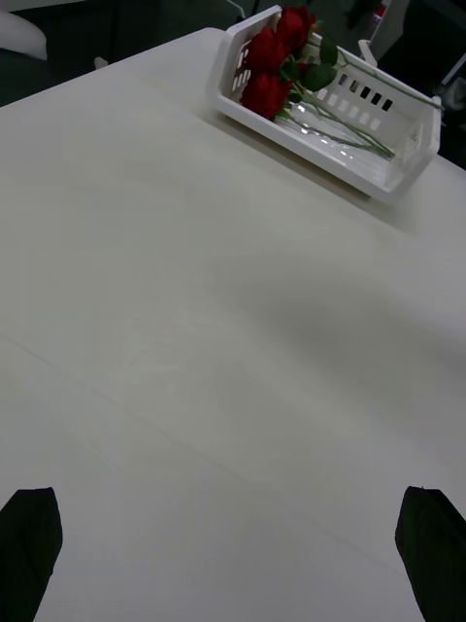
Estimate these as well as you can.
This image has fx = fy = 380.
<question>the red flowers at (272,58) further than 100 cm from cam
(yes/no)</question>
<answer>no</answer>
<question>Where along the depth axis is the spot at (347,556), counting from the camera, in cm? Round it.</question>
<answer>~31 cm</answer>
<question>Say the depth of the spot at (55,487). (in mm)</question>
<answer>~270 mm</answer>
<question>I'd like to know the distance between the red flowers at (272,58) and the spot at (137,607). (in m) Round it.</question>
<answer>~0.72 m</answer>
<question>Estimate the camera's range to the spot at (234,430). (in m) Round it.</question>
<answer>~0.34 m</answer>
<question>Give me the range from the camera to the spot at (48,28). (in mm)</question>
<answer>~2110 mm</answer>
